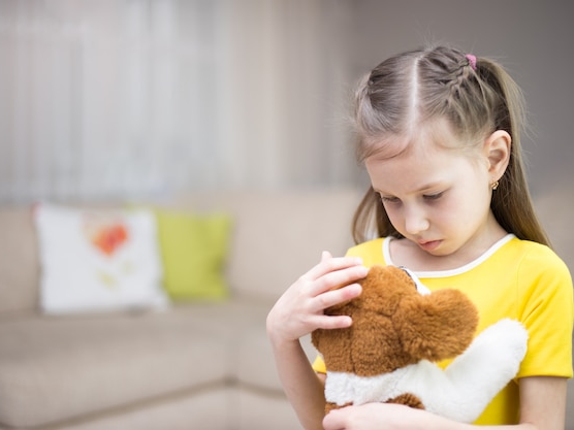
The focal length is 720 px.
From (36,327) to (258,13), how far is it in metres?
2.05

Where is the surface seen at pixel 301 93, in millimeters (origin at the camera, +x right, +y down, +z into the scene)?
(77, -630, 3719)

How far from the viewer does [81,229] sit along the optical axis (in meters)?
2.53

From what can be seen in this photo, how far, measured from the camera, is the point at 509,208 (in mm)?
917

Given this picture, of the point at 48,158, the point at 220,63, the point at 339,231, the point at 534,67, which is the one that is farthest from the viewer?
the point at 220,63

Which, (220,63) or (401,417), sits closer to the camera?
(401,417)

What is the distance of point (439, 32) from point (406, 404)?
2.79ft

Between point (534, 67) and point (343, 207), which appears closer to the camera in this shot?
point (534, 67)

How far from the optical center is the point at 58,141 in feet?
9.71

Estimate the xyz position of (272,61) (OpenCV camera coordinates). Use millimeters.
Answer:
(-76, -781, 3650)

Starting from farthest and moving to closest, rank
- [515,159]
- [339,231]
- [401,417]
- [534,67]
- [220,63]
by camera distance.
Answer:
[220,63] → [339,231] → [534,67] → [515,159] → [401,417]

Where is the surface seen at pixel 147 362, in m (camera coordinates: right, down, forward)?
(-0.39, 0.41, 2.01)

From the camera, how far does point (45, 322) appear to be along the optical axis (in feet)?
7.57

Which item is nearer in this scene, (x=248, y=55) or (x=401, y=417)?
(x=401, y=417)

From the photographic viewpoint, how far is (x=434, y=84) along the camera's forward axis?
0.85m

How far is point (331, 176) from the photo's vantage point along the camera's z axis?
12.5 feet

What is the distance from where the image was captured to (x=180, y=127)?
3.39 metres

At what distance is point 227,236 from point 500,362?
2.09 m

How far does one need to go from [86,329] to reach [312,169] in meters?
1.83

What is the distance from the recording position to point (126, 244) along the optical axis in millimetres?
2601

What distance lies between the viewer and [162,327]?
228 cm

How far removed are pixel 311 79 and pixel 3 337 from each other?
2.18 metres

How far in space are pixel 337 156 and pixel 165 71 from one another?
967 millimetres
